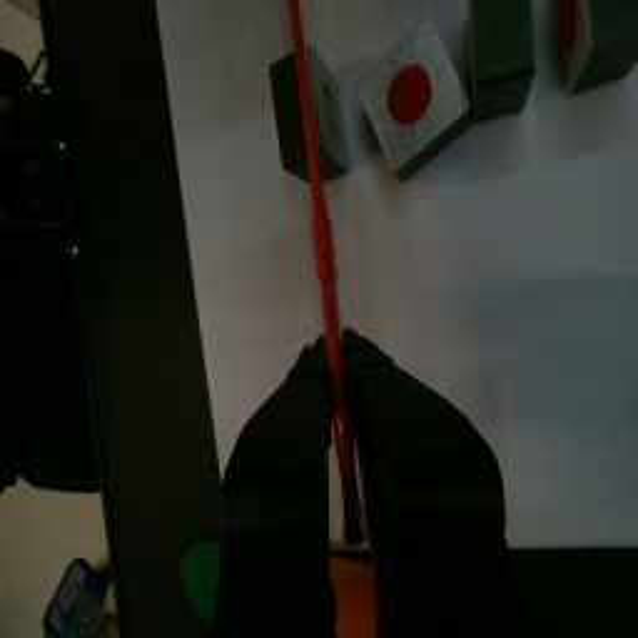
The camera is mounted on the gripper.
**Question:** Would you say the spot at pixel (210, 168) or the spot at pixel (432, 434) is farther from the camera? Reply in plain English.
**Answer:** Between the spot at pixel (432, 434) and the spot at pixel (210, 168), the one that lies farther from the camera is the spot at pixel (210, 168).

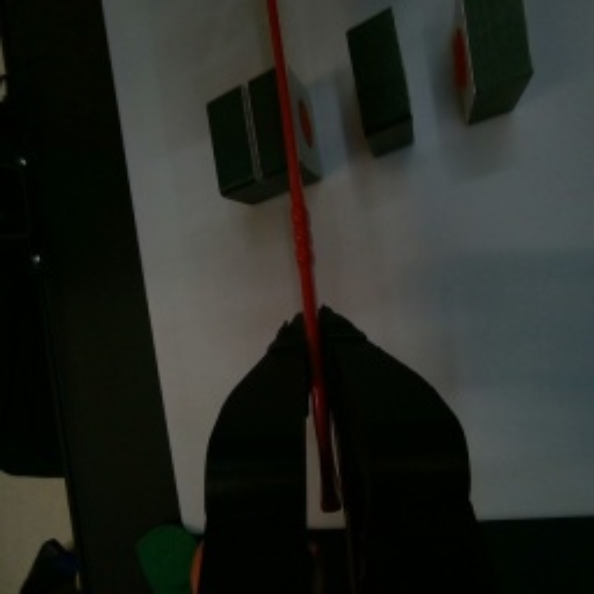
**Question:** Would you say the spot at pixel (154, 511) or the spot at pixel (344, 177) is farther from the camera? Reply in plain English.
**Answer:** Between the spot at pixel (344, 177) and the spot at pixel (154, 511), the one that lies farther from the camera is the spot at pixel (154, 511).

